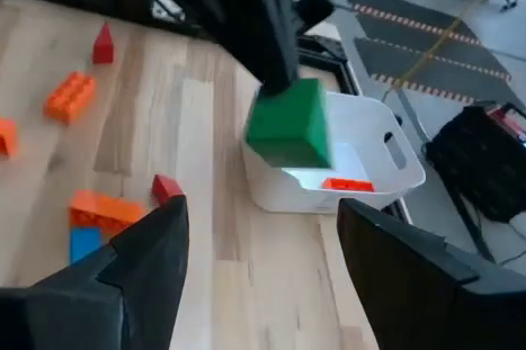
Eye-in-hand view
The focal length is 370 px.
Q: If the rule is 'grab the green block at (286,136) unless it is closer to the camera than the red block at (104,50)', should the green block at (286,136) be grabbed?
Options: yes | no
A: no
Q: Gust hitting the red block at (104,50) on its outward-facing side: would it move right or left in the photo?
Options: right | left
A: right
Q: Which of the green block at (286,136) or the red block at (104,50) could be slid left, as the camera sees it, without getting any closer to the other?
Options: the green block | the red block
A: the red block
